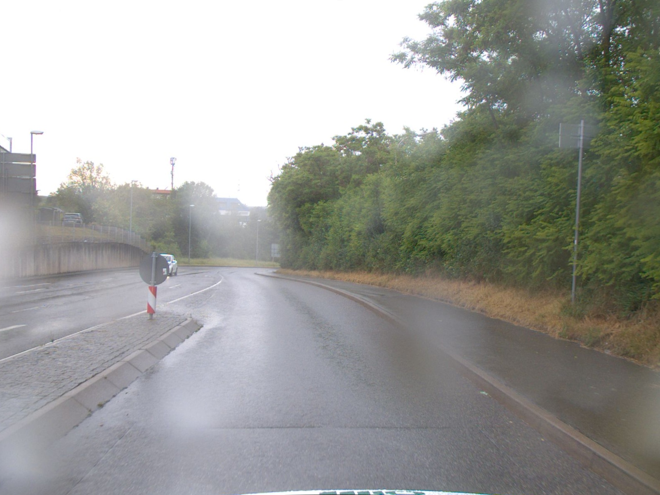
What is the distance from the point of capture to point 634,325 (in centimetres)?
997

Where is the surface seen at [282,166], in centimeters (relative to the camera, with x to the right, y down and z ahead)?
(-506, -824, 7148)

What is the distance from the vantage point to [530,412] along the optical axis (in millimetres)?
6276

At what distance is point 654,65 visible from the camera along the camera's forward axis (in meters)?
9.44

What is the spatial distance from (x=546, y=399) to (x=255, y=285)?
7950mm

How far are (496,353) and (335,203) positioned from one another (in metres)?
45.1

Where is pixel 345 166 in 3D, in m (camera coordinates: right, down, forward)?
(1.17, -5.99, 51.65)

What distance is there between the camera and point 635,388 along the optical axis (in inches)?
273

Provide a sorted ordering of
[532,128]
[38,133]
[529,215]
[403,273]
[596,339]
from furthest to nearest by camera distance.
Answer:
[38,133] > [403,273] > [532,128] > [529,215] > [596,339]

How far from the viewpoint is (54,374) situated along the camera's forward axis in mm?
7241

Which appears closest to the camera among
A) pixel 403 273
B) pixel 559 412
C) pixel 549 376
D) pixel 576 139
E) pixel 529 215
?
pixel 559 412

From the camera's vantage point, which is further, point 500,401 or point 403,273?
point 403,273

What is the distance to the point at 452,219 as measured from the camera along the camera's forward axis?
74.9 ft

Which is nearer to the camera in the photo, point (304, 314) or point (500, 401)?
point (500, 401)

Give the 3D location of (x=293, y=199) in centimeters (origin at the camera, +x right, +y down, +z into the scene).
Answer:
(-320, -400, 5891)

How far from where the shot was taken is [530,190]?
48.8ft

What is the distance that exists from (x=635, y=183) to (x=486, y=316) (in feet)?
16.5

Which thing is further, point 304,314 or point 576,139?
point 304,314

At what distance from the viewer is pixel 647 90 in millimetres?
10407

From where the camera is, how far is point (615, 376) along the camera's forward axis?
759 centimetres

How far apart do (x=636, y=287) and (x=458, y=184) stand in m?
11.2

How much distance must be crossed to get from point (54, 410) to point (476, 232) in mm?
14421

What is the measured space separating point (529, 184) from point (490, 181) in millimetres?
2274
